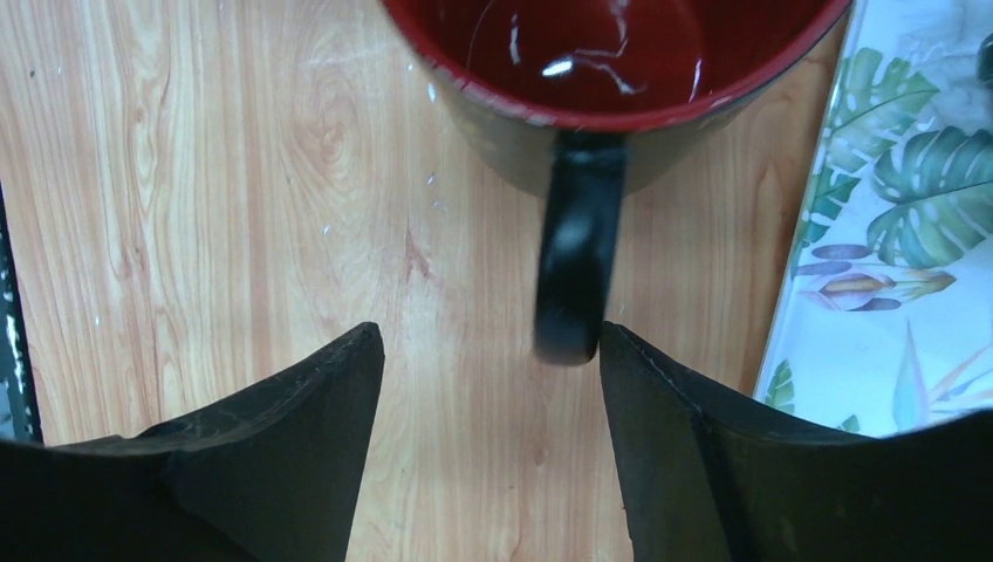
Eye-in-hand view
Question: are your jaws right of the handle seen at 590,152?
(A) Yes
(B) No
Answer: B

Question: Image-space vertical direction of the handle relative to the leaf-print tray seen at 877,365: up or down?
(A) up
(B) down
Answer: A

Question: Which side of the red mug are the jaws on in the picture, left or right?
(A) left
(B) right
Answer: A

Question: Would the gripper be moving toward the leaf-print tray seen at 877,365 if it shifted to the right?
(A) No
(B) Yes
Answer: B

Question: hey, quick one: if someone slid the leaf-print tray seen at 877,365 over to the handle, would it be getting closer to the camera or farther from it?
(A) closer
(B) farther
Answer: A

